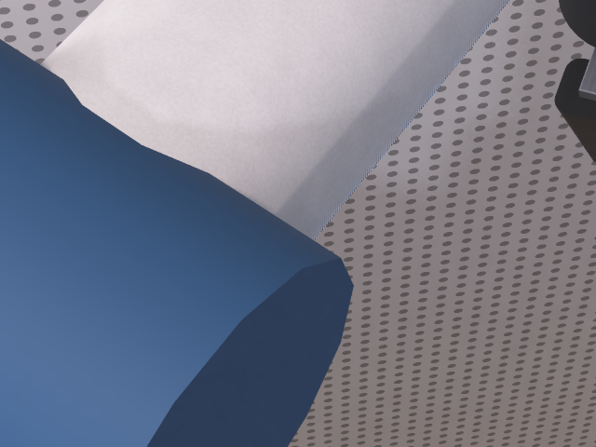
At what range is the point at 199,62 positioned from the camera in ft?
1.642

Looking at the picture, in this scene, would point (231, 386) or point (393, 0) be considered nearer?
point (231, 386)

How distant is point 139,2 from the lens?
1.699ft

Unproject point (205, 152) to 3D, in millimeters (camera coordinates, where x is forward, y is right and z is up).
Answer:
(490, -20, 15)

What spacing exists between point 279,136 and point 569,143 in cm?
79.2

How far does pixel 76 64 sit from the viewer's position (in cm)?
50.4

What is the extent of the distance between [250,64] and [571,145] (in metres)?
0.795

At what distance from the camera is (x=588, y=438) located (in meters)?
1.681

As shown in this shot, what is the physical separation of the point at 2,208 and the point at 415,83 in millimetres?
130

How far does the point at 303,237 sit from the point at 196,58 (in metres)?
0.051

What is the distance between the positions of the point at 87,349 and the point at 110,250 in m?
0.022

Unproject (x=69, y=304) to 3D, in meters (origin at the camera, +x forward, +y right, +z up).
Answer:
(0.445, -0.045, -0.016)

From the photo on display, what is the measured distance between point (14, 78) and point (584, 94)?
0.388m

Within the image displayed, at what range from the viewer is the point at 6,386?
0.445m

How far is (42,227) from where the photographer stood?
1.486 ft

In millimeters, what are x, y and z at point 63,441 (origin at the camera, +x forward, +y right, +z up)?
(440, -45, -42)

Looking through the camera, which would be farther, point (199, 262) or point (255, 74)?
point (255, 74)

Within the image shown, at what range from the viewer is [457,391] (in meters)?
1.562

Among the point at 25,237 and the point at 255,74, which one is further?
the point at 255,74

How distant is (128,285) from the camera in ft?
1.465

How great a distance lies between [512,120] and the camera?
49.03 inches
